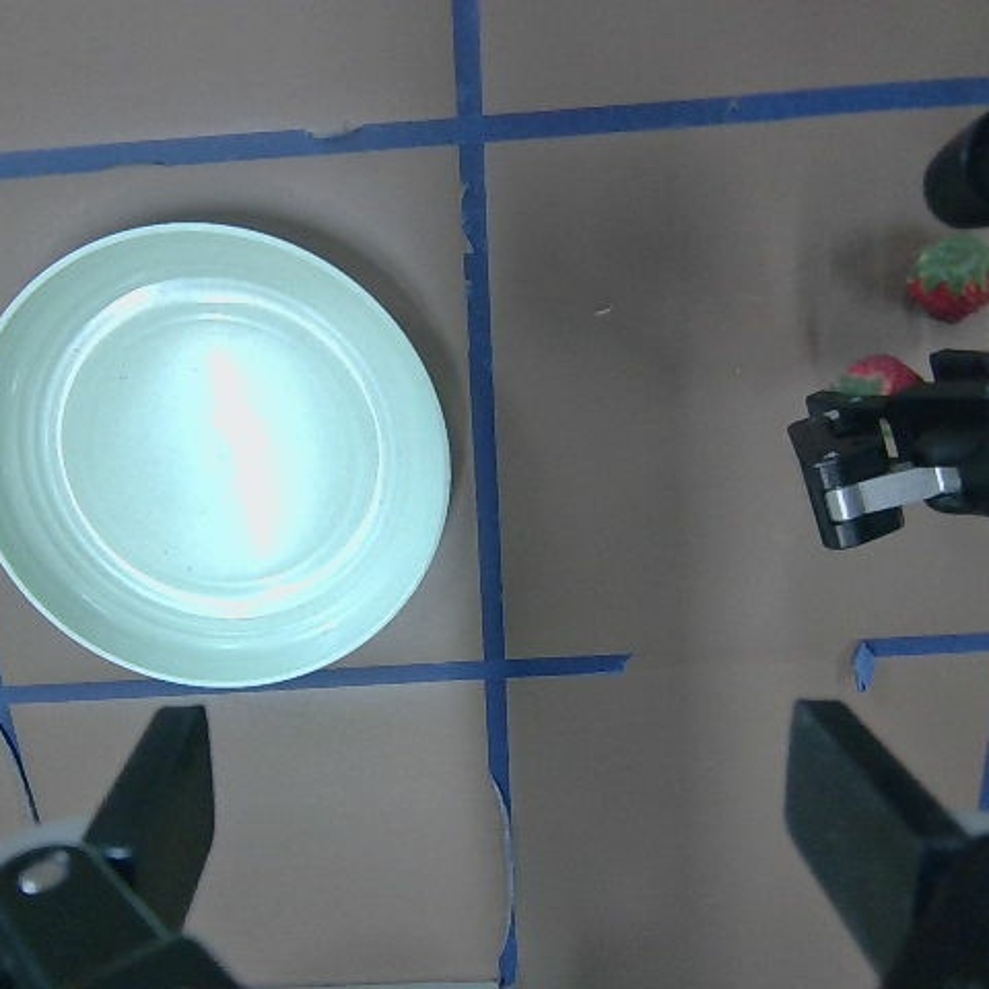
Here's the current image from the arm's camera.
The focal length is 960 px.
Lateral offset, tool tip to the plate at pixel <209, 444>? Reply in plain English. Compared with the fingertips, the plate at pixel <209, 444> sits off to the side by 11.0 centimeters left.
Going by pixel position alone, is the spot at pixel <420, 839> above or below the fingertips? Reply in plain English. The spot at pixel <420, 839> appears below the fingertips in the photo.
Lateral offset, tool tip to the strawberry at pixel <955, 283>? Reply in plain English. Compared with the fingertips, the strawberry at pixel <955, 283> sits off to the side by 18.0 centimeters right.
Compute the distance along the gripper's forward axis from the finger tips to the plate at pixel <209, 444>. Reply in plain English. Only counting the approach direction, the plate at pixel <209, 444> is forward of the fingertip plane by 25.2 centimeters.
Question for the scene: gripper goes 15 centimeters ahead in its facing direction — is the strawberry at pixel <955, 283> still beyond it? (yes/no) yes
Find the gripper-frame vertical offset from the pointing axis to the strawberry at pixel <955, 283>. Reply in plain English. The up/down offset of the strawberry at pixel <955, 283> from the tool axis, in gripper coordinates, is 7.3 centimeters up.
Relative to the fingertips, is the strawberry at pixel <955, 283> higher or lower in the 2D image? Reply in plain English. The strawberry at pixel <955, 283> is higher in the 2D image.
